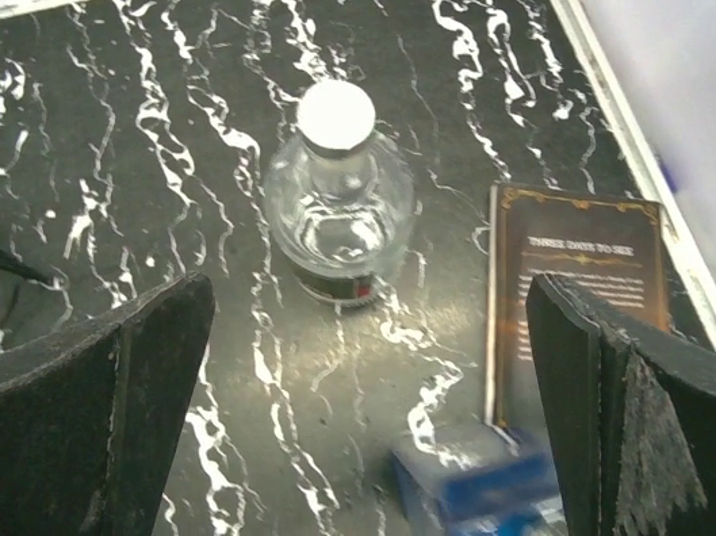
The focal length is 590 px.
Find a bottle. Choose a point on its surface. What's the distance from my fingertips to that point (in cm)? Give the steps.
Where the fingertips would meet: at (370, 286), depth ≈ 14.9 cm
Bottle: at (339, 176), depth ≈ 27.8 cm
Ahead = object depth - fingertip depth = 27.8 - 14.9 = 12.9 cm
Right of the fingertips ≈ -2.2 cm
Down from the fingertips ≈ -3.7 cm
Total distance = √(ahead² + right² + down²) = √(12.9² + (-2.2)² + (-3.7)²) = 13.6 cm
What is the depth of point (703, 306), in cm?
48.5
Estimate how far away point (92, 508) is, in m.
0.093
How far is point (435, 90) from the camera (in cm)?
52.3
